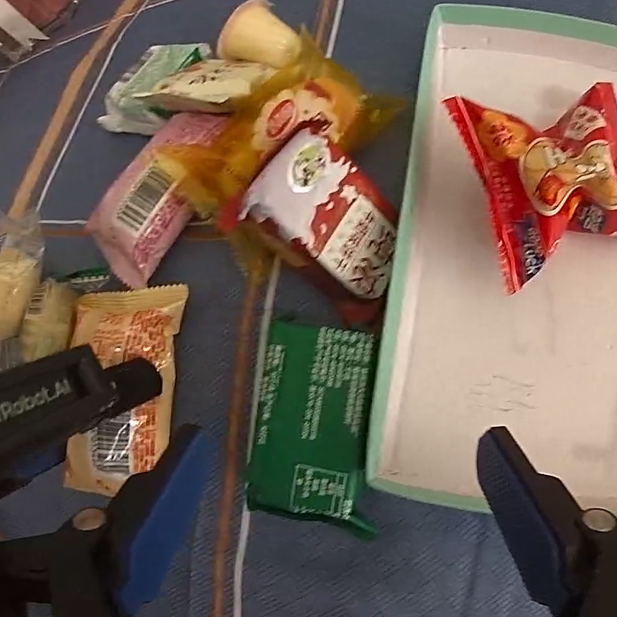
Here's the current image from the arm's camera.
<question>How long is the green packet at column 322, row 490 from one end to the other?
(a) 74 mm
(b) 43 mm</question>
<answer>a</answer>
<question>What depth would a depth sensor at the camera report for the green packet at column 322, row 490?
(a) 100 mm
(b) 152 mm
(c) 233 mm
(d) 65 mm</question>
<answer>b</answer>
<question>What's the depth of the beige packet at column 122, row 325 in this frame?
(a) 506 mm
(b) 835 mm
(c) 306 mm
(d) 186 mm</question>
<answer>d</answer>
